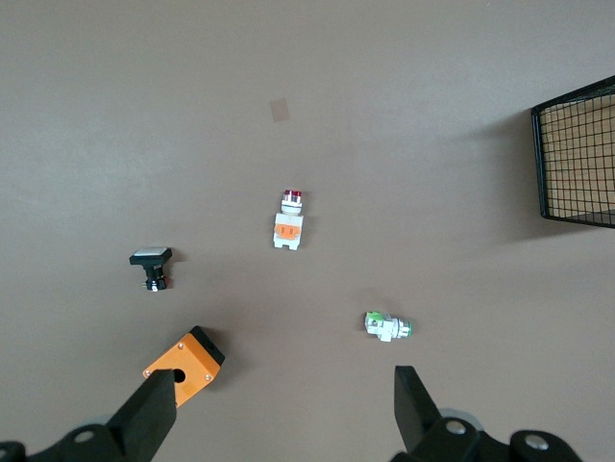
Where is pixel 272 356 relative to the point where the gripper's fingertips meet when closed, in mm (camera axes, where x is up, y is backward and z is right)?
(-126, -414, -49)

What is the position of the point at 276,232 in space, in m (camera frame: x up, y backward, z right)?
(0.004, -0.525, -0.048)

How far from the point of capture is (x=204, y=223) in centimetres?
55.1

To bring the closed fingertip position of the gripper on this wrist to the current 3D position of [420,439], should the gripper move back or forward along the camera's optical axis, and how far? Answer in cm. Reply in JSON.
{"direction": "back", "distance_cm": 5.4}

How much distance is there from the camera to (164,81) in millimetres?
523

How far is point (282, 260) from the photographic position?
55.5 centimetres

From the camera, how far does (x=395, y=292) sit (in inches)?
21.85

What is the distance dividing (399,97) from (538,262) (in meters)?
0.312

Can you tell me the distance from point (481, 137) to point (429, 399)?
1.584 ft

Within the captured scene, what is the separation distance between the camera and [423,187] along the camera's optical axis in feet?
1.743

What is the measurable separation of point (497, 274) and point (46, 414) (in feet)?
2.458

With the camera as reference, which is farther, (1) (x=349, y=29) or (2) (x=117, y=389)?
(2) (x=117, y=389)

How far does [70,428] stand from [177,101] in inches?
21.86

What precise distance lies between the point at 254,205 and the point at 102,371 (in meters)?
0.366

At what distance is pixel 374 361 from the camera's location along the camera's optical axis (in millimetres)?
572

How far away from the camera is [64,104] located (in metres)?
0.533

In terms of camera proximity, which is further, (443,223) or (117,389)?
(117,389)

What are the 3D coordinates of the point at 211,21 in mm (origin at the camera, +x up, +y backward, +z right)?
(294, -509, -136)

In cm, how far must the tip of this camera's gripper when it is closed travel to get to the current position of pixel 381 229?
40.1

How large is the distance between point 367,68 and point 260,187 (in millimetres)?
221

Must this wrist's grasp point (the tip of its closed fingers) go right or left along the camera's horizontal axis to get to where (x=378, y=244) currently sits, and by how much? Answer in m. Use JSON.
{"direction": "right", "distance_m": 0.109}

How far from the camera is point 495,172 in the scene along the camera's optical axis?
52.4cm

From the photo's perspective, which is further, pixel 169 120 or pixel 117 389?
pixel 117 389

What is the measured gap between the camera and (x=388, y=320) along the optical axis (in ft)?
1.759

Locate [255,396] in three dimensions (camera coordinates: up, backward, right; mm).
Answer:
(-255, -589, -88)
